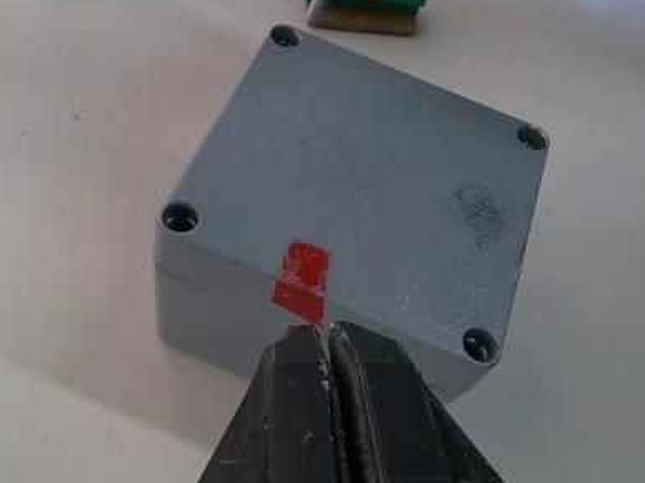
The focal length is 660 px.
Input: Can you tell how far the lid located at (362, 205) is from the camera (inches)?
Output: 5.9 in
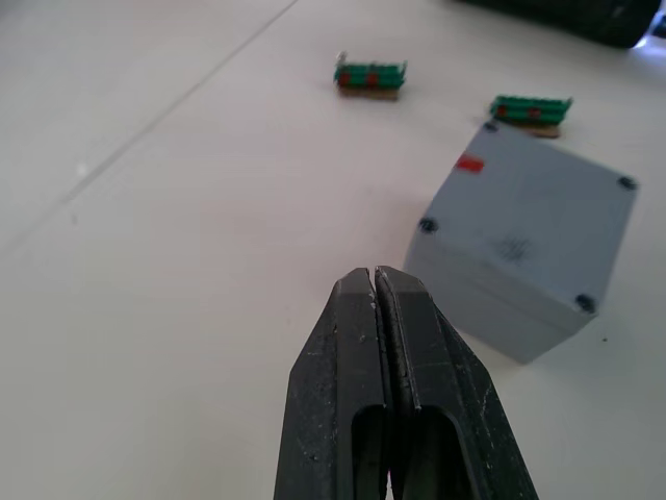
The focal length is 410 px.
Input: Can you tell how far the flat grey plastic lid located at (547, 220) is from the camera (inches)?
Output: 6.4 in
